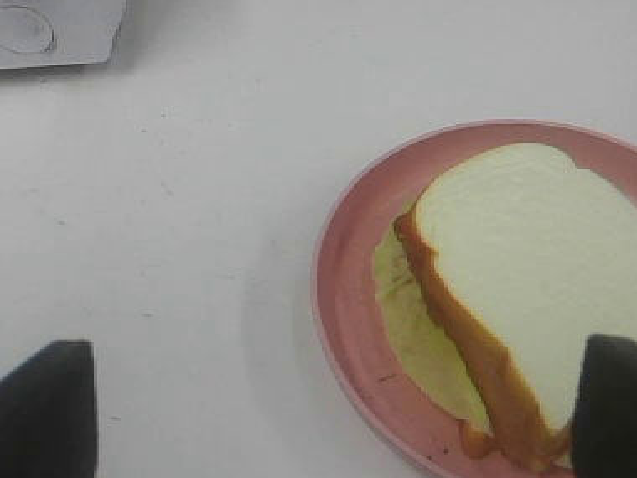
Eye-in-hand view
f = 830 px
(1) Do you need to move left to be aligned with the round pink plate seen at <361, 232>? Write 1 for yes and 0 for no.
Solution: 0
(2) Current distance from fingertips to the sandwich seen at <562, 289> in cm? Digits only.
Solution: 25.5
